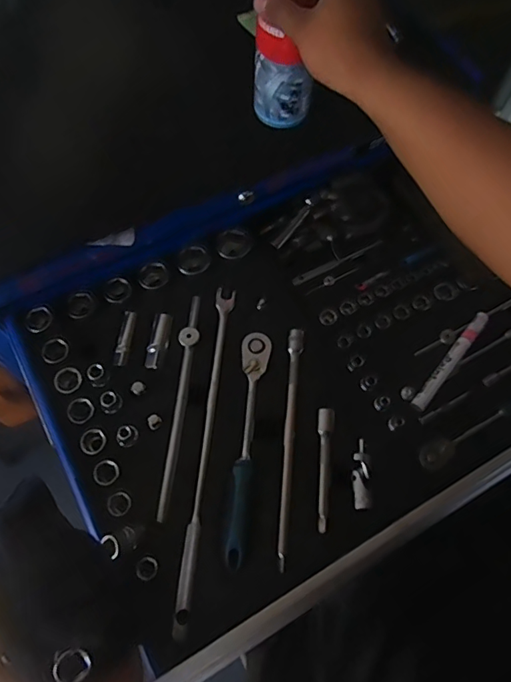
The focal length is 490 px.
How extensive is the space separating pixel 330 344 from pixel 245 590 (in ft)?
0.848

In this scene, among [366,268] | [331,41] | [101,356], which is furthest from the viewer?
[366,268]

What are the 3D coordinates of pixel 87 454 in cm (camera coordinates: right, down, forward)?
(-16.3, 10.9, 46.9)

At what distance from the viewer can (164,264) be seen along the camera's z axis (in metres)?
0.563

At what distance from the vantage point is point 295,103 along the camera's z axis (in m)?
0.537

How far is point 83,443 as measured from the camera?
0.474 metres

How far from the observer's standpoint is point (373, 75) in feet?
1.289

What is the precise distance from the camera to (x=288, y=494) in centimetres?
47.8

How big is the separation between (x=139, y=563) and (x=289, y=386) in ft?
0.738

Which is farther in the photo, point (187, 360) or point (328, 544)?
point (187, 360)

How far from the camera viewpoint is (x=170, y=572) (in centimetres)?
44.0

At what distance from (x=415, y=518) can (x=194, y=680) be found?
0.230m

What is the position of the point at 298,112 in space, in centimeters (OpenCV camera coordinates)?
(4.9, -25.9, 55.1)

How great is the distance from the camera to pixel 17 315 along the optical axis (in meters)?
0.511

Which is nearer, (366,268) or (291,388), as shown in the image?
(291,388)

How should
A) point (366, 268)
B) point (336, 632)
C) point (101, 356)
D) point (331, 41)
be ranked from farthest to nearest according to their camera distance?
1. point (366, 268)
2. point (101, 356)
3. point (336, 632)
4. point (331, 41)

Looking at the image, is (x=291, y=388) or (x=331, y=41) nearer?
(x=331, y=41)

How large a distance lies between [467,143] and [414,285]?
0.230m

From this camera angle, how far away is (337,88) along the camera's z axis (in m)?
0.416

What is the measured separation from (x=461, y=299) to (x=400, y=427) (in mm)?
172

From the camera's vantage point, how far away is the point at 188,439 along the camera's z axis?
0.498 metres

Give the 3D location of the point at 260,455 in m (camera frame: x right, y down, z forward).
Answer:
(0.005, 0.116, 0.492)

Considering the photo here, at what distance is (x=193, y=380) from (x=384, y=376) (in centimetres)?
20.6
